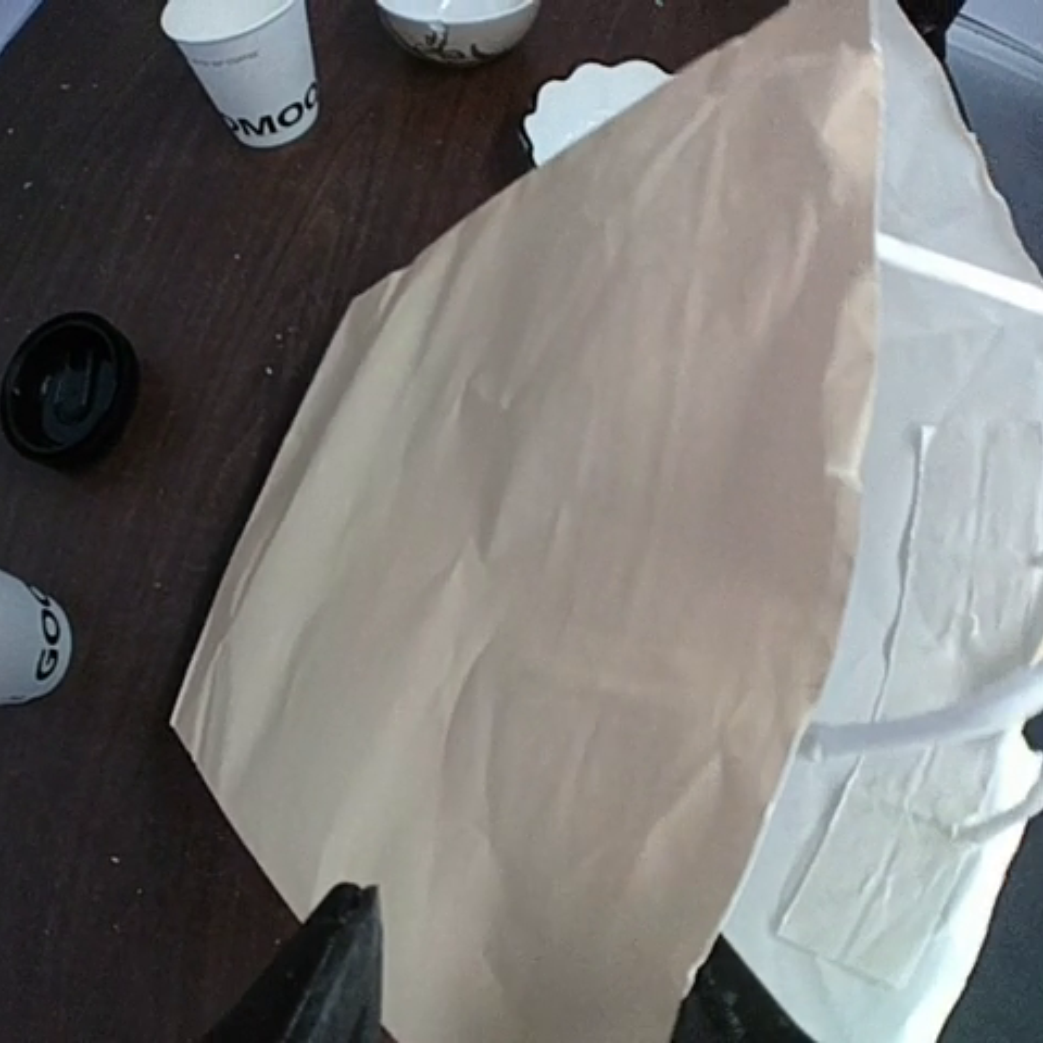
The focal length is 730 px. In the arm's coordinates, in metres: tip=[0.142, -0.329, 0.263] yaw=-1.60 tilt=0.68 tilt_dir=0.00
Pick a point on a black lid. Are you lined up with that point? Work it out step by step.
Black lid: pixel (70, 390)
Spot straight below the gripper: (521, 790)
Error right in the image ≈ -0.260 m
Error up in the image ≈ 0.206 m
Image right, in the arm's axes = (cos(yaw), sin(yaw)) = (cos(-1.60), sin(-1.60)) = (-0.029, -1.000)
Image up, in the arm's axes = (-sin(yaw), cos(yaw)) = (1.000, -0.029)
Move = error right × image right + error up × image up = -0.260 × (-0.029, -1.000) + 0.206 × (1.000, -0.029) = (0.214, 0.254) m
Target = tip + move = (0.142, -0.329) + (0.214, 0.254) = (0.356, -0.075) m
Distance to move = √(0.214² + 0.254²) = 0.332 m
Lined up (within 0.02 m)? 0.332 ≥ 0.02, so no
